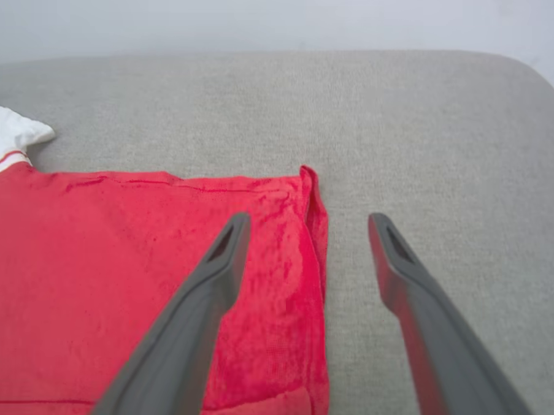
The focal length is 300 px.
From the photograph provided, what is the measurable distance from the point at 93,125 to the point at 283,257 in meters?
0.26

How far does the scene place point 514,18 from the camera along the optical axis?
472mm

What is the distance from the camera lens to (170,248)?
0.23 metres

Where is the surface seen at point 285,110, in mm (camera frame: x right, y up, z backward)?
(9, 101, -314)

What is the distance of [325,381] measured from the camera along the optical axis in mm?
178

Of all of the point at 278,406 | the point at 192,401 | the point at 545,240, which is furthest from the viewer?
the point at 545,240

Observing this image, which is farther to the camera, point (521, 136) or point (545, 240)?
point (521, 136)

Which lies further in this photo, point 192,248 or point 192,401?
point 192,248

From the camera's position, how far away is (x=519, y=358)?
0.18 metres

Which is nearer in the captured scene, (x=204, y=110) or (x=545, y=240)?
(x=545, y=240)

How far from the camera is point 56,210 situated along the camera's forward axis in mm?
266

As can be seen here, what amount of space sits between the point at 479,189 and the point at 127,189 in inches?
11.97

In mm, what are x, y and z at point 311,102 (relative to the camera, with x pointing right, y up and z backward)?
(38, 112, -318)

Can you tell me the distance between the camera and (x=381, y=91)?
0.32 metres

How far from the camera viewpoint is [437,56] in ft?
1.19

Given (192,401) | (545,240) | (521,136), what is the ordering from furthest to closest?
(521,136) > (545,240) > (192,401)

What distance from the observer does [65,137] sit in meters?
0.32

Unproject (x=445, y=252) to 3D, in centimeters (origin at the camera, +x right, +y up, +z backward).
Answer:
(12.8, -3.5, -21.7)

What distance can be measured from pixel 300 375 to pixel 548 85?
42.1cm

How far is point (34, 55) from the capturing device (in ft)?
2.11

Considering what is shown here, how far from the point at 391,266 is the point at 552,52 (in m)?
0.72

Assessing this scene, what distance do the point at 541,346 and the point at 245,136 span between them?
287 mm

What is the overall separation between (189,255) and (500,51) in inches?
25.82
